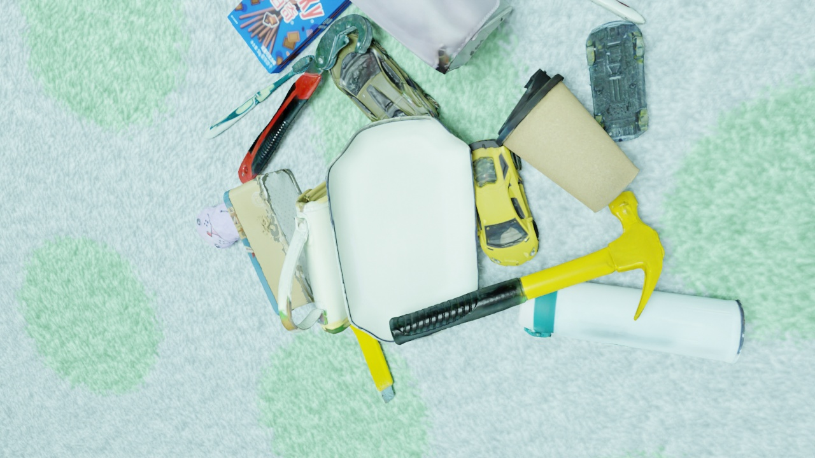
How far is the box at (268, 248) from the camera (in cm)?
72.8
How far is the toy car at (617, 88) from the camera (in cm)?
59.3
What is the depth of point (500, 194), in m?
0.64
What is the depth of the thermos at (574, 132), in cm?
59.3
